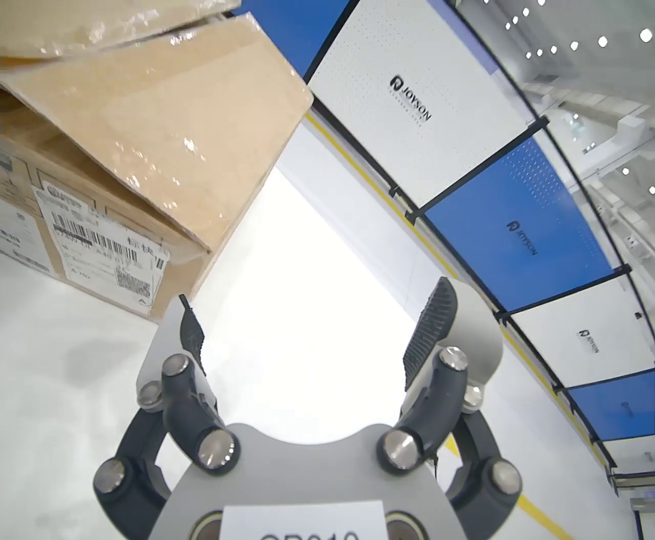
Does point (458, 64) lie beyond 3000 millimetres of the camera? no
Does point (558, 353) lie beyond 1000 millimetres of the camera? yes
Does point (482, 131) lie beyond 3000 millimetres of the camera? no
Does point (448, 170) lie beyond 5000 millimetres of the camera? no
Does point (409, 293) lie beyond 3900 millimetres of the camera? no
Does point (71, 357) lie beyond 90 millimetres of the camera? yes
